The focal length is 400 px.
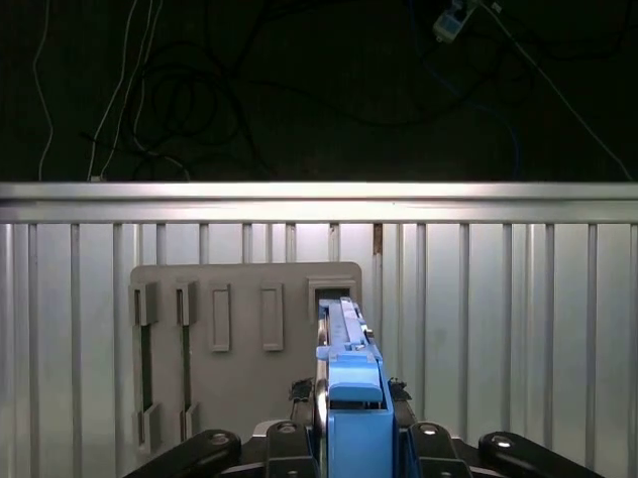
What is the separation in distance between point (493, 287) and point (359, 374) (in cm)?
27.4

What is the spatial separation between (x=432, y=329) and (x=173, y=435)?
25.2 centimetres

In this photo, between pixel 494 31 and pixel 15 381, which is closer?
pixel 15 381

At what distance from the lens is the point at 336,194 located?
0.364 metres

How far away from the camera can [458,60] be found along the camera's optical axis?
3.907 feet

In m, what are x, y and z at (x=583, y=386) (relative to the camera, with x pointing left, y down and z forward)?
(-0.247, 0.138, 0.366)

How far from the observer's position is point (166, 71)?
47.10 inches

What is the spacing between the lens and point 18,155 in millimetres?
1212

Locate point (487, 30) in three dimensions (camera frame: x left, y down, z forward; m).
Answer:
(-0.502, -0.622, 1.191)

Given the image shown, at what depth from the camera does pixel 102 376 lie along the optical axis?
362mm

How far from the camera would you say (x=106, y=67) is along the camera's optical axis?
1.204 meters

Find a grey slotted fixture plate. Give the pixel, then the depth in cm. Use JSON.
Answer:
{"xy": [248, 346], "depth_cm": 35.3}

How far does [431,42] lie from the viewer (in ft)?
3.897

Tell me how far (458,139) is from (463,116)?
71 millimetres

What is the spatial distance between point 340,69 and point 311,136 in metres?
0.217

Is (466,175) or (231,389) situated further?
(466,175)

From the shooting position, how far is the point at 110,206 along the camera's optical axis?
0.364 metres

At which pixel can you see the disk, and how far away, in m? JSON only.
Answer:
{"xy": [345, 376], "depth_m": 0.134}

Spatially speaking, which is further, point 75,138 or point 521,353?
point 75,138
